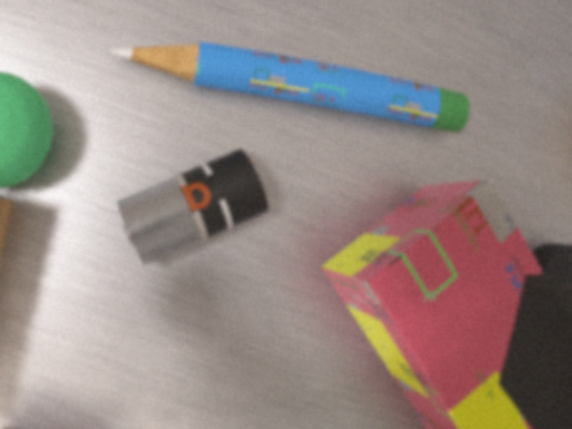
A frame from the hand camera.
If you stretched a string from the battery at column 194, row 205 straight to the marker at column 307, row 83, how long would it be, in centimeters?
6.4 cm.
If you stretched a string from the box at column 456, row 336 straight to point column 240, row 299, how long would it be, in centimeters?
8.6 cm.
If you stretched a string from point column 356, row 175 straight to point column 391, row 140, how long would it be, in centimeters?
2.1 cm.
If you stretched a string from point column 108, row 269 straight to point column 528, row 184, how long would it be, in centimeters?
18.8 cm.
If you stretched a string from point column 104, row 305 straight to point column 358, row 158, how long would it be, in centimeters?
11.8 cm.
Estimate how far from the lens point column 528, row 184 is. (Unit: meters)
0.273 m.
